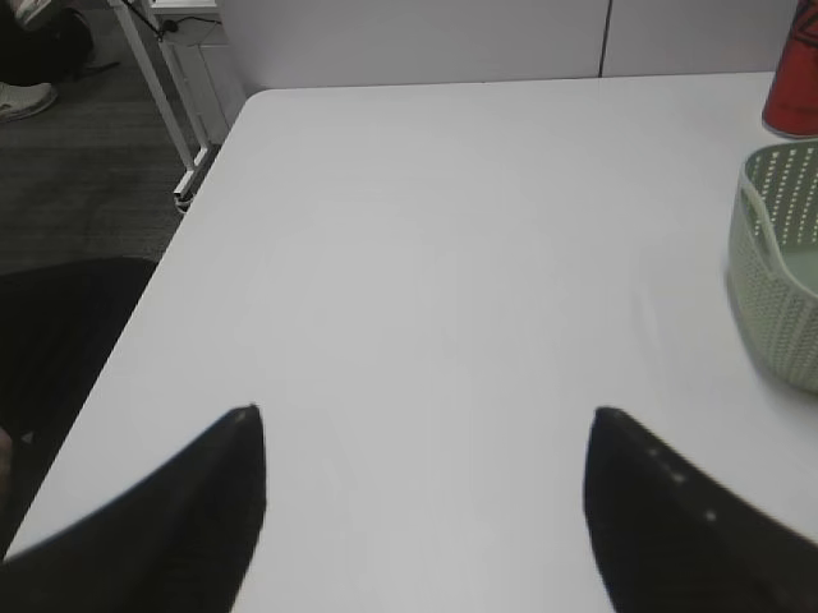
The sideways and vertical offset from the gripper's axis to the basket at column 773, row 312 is 8.4 in right and 3.0 in down.
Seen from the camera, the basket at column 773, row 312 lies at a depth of 14.8 in.
